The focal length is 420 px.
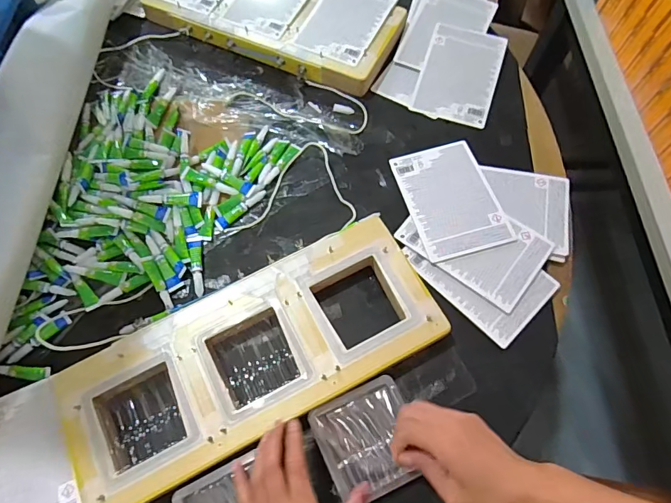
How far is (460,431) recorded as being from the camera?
0.38 m

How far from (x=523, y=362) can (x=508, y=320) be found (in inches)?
2.00

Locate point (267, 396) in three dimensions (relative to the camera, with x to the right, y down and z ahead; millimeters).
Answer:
(-75, 157, 457)

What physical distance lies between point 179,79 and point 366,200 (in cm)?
37.1

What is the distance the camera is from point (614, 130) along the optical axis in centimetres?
65.1

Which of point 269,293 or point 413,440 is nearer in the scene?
point 413,440

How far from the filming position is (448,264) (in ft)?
1.79

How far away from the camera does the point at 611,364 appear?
4.097 feet

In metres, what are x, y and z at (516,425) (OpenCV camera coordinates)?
(0.199, 0.192, 0.481)

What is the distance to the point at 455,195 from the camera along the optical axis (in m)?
0.58

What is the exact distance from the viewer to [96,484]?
42.4 centimetres

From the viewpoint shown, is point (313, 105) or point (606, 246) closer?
point (313, 105)

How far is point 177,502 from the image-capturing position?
16.82 inches

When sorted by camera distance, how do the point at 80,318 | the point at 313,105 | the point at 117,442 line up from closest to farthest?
the point at 117,442
the point at 80,318
the point at 313,105

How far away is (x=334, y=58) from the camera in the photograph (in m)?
0.64

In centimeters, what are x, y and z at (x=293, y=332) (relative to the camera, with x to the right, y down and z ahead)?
(-4.9, 9.2, 48.3)

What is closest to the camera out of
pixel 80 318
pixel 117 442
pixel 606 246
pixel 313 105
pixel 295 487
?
pixel 295 487

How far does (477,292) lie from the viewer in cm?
53.3

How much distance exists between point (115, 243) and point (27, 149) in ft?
0.50

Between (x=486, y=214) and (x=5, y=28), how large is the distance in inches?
27.73

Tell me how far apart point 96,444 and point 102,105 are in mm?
491

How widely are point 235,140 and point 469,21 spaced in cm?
42.5

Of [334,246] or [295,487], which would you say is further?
[334,246]
